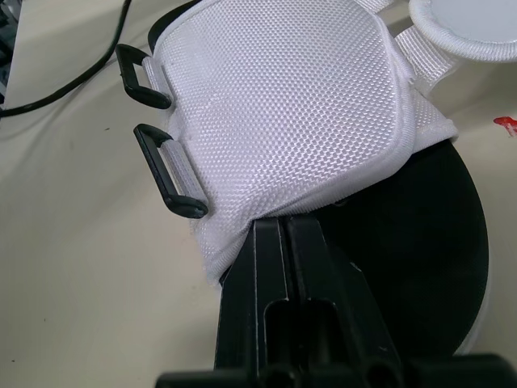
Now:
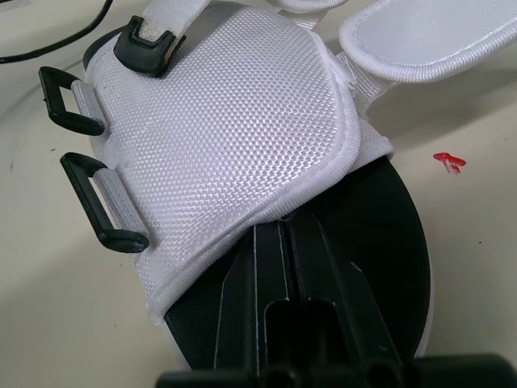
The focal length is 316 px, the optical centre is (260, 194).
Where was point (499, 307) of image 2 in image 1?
out of view
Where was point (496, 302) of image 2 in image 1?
out of view
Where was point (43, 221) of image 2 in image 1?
[108, 192]
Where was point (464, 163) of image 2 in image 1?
out of view
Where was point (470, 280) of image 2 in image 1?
out of view
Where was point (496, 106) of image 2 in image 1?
out of view
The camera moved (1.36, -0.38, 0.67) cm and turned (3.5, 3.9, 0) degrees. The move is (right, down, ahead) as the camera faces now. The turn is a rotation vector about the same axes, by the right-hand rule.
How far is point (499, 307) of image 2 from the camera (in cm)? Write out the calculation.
In image 1: out of view, so can't triangulate
Depth by eye ~ 9.3 cm
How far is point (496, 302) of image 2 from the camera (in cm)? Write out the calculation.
In image 1: out of view, so can't triangulate
Depth by eye ~ 9.4 cm
